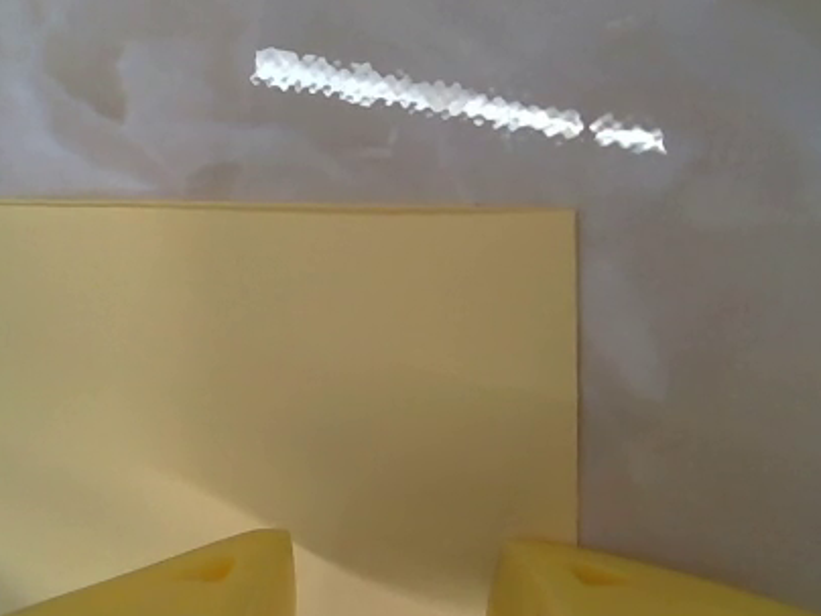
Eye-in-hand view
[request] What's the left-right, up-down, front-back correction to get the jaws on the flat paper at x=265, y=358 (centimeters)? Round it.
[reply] left: 2, up: 2, forward: 1
